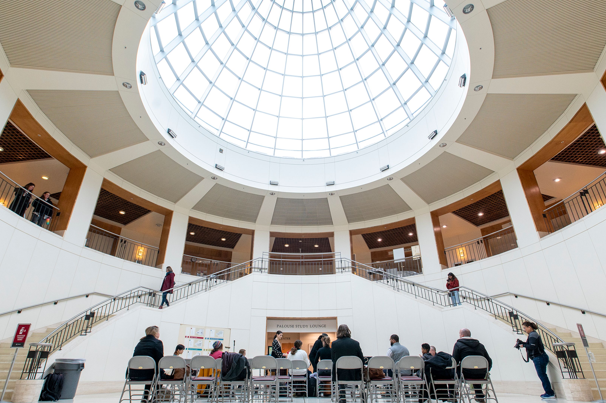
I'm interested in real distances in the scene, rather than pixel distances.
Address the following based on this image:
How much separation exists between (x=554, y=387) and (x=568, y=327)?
4.18 metres

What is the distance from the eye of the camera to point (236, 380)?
5.78 m

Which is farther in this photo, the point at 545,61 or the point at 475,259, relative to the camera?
the point at 475,259

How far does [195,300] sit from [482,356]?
410 inches

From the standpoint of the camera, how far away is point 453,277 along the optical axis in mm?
12900

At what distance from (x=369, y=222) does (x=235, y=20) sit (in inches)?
470

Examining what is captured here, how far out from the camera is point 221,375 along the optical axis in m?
5.77

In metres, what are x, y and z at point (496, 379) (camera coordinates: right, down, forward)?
(5.55, 5.10, 9.32)

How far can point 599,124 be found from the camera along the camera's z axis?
986 centimetres

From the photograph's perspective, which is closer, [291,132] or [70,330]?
[70,330]

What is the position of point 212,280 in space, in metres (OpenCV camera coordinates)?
(-4.07, 3.55, 14.63)

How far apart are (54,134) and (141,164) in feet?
10.3

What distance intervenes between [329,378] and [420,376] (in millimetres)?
1875

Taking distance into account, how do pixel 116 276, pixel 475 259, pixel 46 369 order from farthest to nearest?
pixel 475 259 > pixel 116 276 > pixel 46 369

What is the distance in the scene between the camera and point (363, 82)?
16.5 meters

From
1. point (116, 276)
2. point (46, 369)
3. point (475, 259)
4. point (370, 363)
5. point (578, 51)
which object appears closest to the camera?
point (370, 363)

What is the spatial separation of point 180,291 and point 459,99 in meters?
13.2

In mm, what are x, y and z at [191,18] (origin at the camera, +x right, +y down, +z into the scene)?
(-4285, -7060, 12882)

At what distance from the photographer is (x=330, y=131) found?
707 inches

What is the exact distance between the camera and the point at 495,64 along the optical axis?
31.7 ft

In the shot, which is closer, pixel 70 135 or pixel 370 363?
pixel 370 363

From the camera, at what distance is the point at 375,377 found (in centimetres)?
580

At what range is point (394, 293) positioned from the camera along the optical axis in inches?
525
